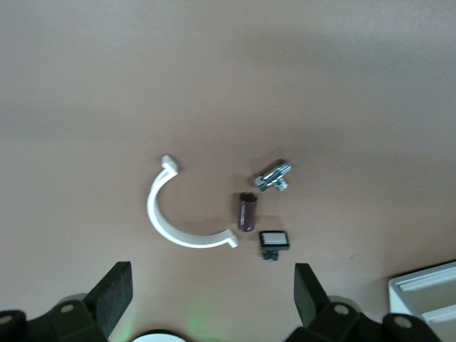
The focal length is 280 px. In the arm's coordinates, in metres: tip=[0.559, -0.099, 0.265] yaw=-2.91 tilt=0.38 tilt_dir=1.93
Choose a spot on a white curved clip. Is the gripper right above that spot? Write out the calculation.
White curved clip: at (184, 239)
Spot straight below the gripper: (212, 134)
Offset right in the picture ≈ -0.059 m
Offset up in the picture ≈ -0.185 m
Picture right, in the arm's axes = (cos(yaw), sin(yaw)) = (cos(-2.91), sin(-2.91)) = (-0.973, -0.230)
Picture up, in the arm's axes = (-sin(yaw), cos(yaw)) = (0.230, -0.973)
Move = offset right · picture right + offset up · picture up = -0.059 · (-0.973, -0.230) + (-0.185) · (0.230, -0.973) = (0.015, 0.194) m
Goal = tip + move = (0.559, -0.099) + (0.015, 0.194) = (0.574, 0.095) m
Length of the move = √(0.015² + 0.194²) = 0.195 m
Lined up (within 0.02 m)? 0.195 ≥ 0.02, so no
